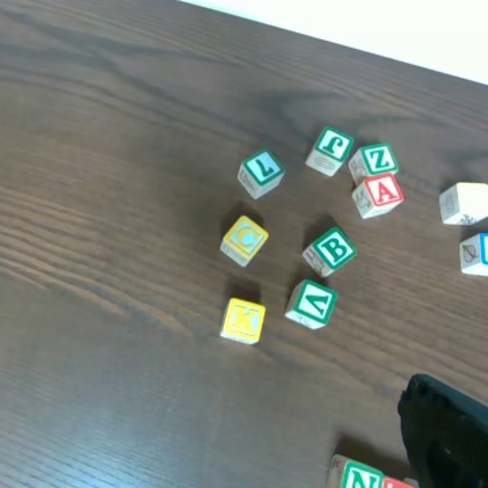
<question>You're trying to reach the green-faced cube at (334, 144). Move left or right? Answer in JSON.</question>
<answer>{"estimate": "right"}</answer>
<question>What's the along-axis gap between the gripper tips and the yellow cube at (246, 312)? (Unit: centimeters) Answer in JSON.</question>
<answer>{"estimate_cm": 23}</answer>
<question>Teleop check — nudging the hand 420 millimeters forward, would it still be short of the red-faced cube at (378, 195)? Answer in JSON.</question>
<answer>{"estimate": false}</answer>
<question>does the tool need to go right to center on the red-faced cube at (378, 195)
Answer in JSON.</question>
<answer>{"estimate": true}</answer>
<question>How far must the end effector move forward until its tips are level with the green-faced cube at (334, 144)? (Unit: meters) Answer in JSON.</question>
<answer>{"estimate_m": 0.34}</answer>
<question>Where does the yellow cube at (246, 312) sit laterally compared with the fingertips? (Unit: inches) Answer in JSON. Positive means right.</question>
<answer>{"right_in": 2}</answer>
